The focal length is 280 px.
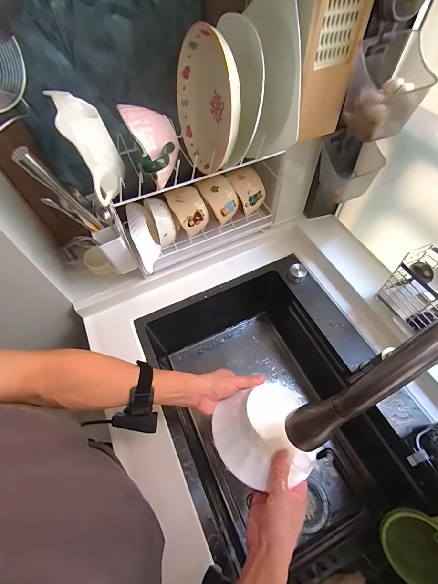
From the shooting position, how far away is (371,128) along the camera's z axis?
0.46m

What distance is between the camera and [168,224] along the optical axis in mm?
591

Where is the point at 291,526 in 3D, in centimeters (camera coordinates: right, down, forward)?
(9.5, 30.7, 36.3)

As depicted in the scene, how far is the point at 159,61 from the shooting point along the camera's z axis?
507 millimetres

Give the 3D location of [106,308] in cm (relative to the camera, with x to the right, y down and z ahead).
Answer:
(-26.9, 4.0, 66.1)

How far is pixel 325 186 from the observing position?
1.982ft

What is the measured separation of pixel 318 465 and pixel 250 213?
0.64 m

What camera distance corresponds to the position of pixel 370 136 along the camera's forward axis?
470mm

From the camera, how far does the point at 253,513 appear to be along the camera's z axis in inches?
15.80

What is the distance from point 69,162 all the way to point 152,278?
296 millimetres

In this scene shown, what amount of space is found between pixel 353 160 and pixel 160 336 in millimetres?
647

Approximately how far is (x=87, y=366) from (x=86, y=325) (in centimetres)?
29.8

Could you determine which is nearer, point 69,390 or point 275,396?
point 69,390

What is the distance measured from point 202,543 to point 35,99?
0.79 metres

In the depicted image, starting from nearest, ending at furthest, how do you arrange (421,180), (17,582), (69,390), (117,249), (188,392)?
(17,582), (69,390), (188,392), (117,249), (421,180)

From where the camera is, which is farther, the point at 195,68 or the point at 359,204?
the point at 359,204

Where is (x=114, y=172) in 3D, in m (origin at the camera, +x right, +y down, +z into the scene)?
(-0.163, -0.186, 0.432)

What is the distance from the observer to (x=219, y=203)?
0.61 meters

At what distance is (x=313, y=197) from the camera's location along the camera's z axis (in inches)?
27.59

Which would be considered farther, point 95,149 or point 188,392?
point 188,392

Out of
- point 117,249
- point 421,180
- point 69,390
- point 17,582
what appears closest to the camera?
point 17,582

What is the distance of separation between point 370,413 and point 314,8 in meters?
0.71

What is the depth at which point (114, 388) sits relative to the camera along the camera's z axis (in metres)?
0.41
